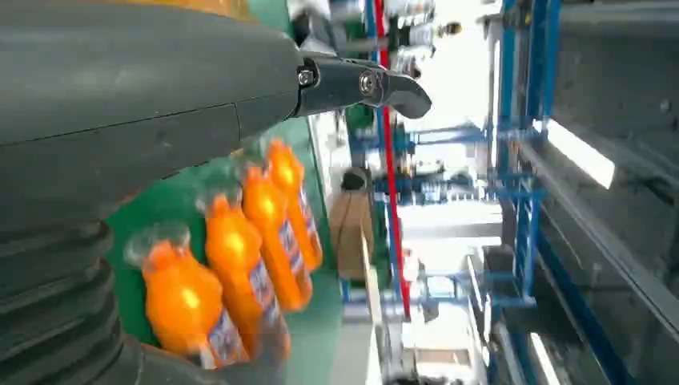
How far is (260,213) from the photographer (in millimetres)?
548

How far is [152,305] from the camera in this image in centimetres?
34.8

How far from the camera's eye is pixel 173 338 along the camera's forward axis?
0.353 meters

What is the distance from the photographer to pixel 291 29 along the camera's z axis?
855 mm

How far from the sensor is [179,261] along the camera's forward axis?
1.174 feet

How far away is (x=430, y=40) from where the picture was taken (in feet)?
11.576

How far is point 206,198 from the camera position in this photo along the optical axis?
45.3cm
